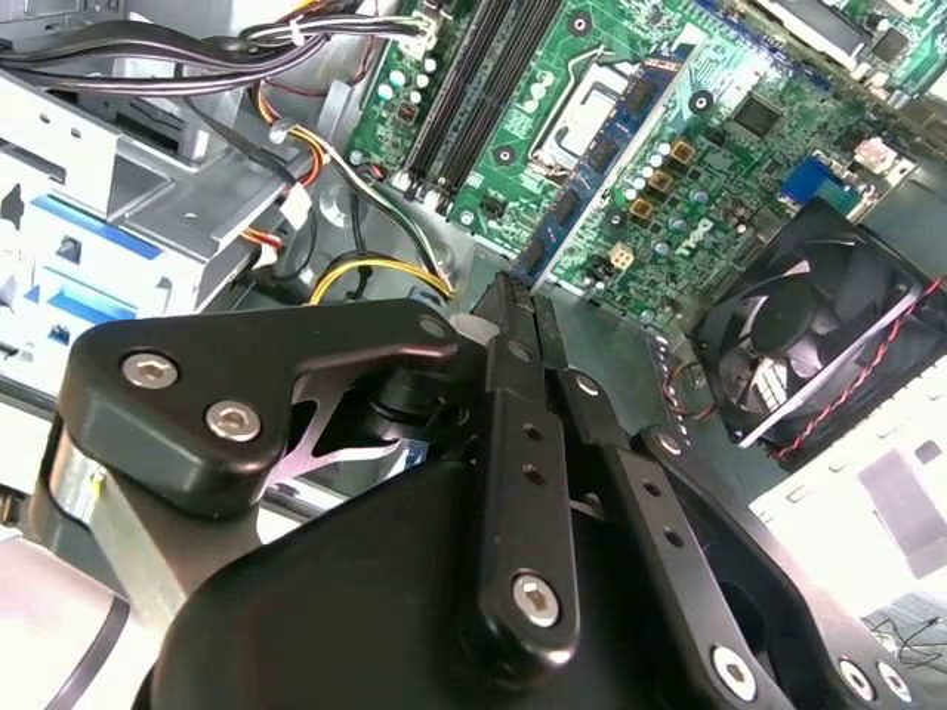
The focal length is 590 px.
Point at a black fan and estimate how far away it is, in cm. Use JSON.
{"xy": [804, 321], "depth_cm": 24.9}
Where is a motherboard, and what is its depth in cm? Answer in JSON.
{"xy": [632, 200], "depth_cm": 33.4}
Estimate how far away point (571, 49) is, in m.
0.294
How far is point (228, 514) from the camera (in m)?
0.075
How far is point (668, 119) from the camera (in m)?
0.308
